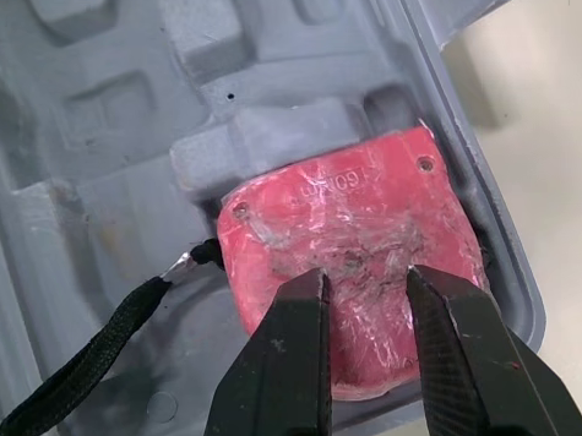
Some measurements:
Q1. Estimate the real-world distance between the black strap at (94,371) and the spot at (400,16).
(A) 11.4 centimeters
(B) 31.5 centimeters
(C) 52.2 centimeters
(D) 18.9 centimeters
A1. (A)

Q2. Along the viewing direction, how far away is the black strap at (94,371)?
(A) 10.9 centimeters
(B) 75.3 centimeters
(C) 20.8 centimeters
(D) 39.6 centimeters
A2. (A)

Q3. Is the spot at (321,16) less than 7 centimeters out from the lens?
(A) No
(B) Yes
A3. (A)

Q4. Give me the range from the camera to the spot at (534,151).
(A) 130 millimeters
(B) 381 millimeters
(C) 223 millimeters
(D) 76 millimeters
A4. (A)

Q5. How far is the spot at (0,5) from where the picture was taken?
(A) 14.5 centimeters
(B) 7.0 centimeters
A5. (A)

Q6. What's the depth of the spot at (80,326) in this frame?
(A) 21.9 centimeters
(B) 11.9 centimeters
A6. (B)

